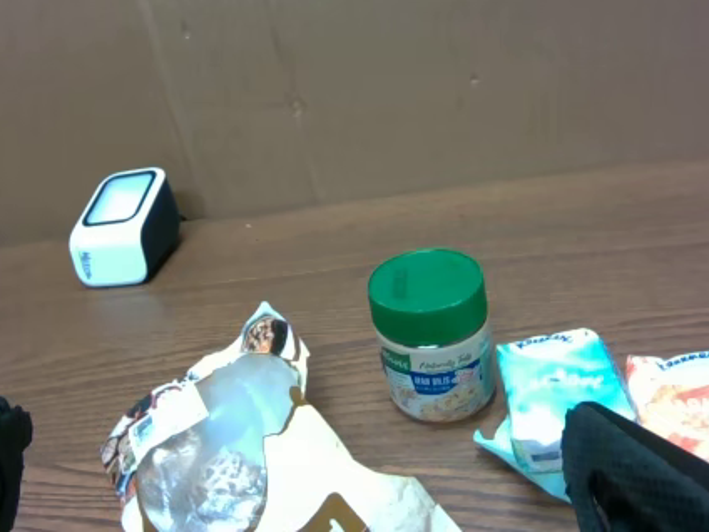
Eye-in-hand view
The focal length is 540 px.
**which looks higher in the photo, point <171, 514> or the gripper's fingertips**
the gripper's fingertips

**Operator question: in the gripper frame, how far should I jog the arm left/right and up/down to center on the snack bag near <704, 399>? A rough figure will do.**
17 centimetres to the right; 9 centimetres down

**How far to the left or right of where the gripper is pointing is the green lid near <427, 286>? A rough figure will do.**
7 centimetres to the right

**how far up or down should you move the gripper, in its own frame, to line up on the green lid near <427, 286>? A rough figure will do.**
8 centimetres down

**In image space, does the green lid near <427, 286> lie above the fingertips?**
yes

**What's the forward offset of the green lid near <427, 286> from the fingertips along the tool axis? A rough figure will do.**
19 centimetres

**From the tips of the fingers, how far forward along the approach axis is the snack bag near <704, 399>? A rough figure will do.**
11 centimetres

